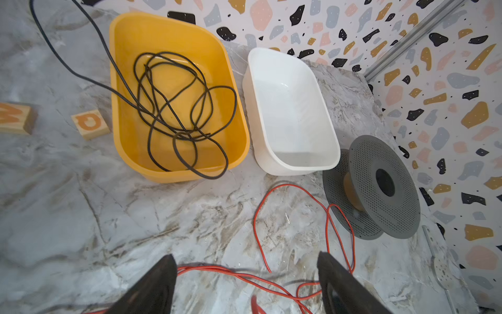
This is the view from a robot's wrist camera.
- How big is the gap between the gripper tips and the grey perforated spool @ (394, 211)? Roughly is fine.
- 364 millimeters
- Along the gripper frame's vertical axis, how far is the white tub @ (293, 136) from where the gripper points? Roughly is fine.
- down by 33 millimeters
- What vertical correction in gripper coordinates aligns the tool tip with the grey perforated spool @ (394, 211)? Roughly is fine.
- down by 130 millimeters
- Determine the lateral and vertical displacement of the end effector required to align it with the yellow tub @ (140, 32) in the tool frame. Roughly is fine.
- left by 163 millimeters, up by 139 millimeters
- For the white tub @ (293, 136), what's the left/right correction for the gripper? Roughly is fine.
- right by 105 millimeters
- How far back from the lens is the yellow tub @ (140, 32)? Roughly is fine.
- 275 millimeters
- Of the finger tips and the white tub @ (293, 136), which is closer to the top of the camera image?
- the white tub @ (293, 136)
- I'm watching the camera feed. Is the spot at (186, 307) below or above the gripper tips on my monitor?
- below
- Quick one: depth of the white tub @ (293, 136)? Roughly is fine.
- 387 millimeters
